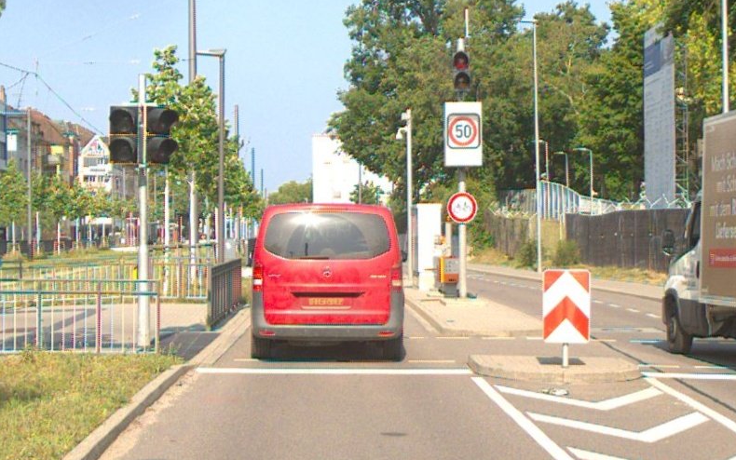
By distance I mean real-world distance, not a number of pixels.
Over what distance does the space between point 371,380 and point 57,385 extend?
136 inches

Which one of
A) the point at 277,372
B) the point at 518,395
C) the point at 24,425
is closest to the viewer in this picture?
the point at 24,425

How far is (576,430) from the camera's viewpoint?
11.9 m

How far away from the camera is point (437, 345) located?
20.7 meters

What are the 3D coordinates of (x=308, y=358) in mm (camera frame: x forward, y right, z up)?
(18660, -733, -1517)

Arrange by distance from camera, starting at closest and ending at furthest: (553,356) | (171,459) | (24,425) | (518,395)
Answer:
(171,459)
(24,425)
(518,395)
(553,356)

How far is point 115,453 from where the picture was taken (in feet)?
33.9

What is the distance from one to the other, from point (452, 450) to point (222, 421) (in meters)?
2.34

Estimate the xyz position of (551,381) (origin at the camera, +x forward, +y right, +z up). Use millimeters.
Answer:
(16072, 1956, -1539)

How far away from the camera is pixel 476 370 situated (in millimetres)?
17109

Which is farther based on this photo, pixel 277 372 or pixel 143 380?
pixel 277 372

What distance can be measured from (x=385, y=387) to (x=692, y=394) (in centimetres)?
305

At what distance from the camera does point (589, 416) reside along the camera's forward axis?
42.1ft

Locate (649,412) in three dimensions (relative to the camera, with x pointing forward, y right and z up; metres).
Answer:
(13.21, 2.47, -1.53)

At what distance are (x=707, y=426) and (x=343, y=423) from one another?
2980mm

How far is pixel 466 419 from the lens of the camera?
12652mm

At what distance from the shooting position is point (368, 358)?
1854 cm

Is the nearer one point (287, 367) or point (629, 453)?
point (629, 453)

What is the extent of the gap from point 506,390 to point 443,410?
1.94 m

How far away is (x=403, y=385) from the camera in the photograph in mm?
15476

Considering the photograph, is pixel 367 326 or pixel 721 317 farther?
pixel 721 317

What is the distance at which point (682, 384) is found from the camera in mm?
15821

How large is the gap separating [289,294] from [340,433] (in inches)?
227
